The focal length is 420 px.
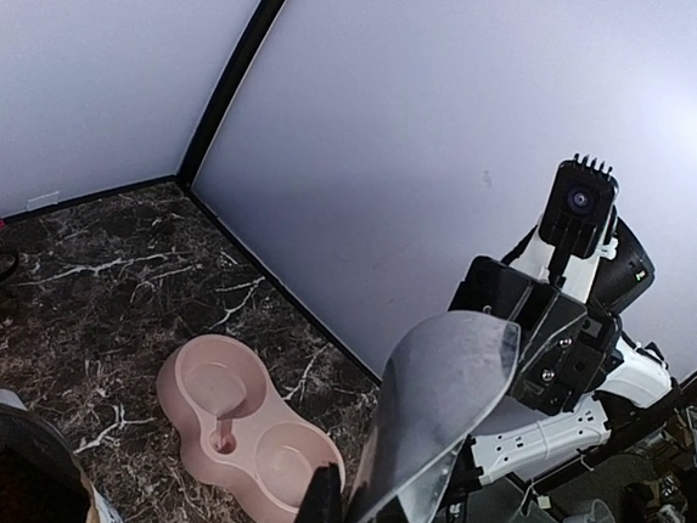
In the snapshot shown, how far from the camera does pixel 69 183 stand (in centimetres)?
61.9

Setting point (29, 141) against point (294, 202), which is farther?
point (294, 202)

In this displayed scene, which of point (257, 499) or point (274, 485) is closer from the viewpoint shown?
point (257, 499)

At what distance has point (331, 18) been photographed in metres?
0.649

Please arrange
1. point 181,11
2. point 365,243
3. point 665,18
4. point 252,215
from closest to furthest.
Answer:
point 665,18
point 181,11
point 365,243
point 252,215

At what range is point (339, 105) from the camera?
692 mm

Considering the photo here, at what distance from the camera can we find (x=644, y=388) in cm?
39.2

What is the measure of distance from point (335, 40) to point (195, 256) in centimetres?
45.5

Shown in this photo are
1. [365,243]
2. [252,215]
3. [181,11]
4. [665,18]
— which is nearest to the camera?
[665,18]

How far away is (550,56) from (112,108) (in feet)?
2.296

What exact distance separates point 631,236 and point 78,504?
45.8 centimetres

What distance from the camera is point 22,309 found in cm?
44.6

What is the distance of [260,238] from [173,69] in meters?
0.381

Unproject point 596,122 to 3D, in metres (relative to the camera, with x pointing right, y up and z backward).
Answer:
(0.364, 0.203, -0.515)

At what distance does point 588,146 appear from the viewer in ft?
1.744

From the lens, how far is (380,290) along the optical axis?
0.756m

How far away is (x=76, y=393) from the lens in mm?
425

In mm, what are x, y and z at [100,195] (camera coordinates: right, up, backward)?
(-457, 122, -671)

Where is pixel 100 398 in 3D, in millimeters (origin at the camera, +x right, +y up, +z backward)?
(-312, -173, -443)

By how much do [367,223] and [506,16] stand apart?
41.9cm

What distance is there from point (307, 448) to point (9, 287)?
19.00 inches

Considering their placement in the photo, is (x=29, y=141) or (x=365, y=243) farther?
(x=365, y=243)

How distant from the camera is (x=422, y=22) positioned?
58.6 centimetres
